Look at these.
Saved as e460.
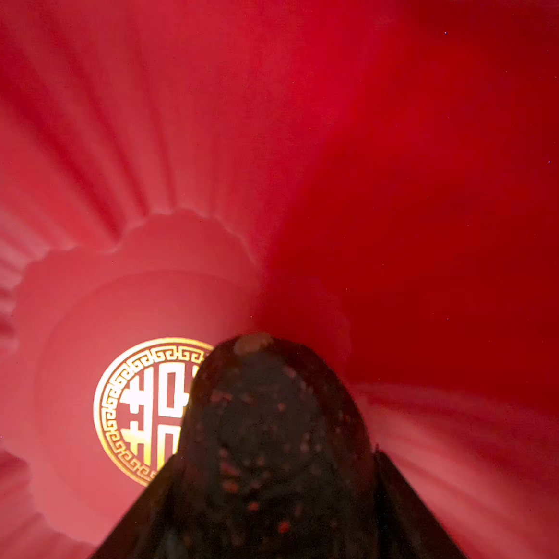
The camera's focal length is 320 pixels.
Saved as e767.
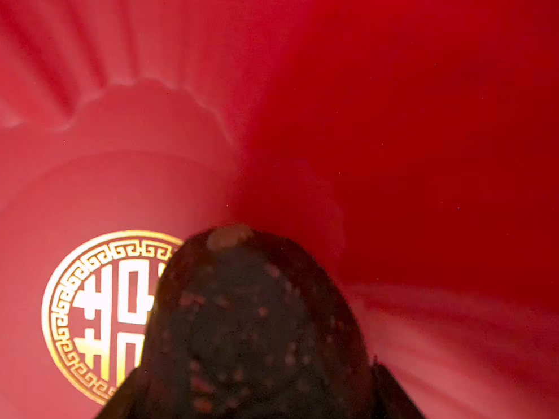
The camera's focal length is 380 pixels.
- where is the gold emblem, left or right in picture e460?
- Left.
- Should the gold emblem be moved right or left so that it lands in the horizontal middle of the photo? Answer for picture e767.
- Right.
